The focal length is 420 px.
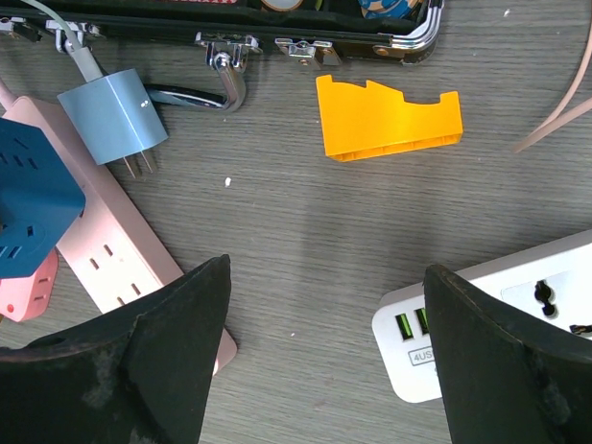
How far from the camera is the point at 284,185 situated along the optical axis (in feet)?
0.786

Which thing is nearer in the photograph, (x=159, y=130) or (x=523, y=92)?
(x=523, y=92)

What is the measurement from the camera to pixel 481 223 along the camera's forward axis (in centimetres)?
20.5

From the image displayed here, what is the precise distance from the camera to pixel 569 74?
189mm

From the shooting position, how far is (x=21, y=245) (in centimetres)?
20.6

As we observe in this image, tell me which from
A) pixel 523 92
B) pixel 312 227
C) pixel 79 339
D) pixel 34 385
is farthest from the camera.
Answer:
pixel 312 227

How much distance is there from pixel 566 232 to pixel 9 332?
1.199ft

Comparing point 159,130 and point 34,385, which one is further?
point 159,130

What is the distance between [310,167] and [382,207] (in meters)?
0.046

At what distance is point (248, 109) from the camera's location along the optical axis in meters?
0.245

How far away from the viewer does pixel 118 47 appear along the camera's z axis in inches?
10.68

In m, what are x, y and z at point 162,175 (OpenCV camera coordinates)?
(-0.082, -0.028, 0.266)

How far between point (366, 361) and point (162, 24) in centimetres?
20.8

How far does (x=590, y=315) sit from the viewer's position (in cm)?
16.4

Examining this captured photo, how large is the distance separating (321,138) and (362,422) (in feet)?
0.530

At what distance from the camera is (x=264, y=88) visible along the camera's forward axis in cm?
24.1

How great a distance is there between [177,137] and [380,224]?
0.135 metres

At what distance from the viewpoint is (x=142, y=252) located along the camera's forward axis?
9.60 inches

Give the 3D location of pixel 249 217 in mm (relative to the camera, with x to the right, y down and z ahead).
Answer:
(-26, -3, 248)

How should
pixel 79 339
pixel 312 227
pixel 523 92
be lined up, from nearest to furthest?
1. pixel 79 339
2. pixel 523 92
3. pixel 312 227

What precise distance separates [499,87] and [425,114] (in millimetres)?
51

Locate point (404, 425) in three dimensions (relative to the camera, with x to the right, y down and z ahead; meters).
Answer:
(0.060, 0.113, 0.223)

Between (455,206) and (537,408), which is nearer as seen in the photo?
(537,408)
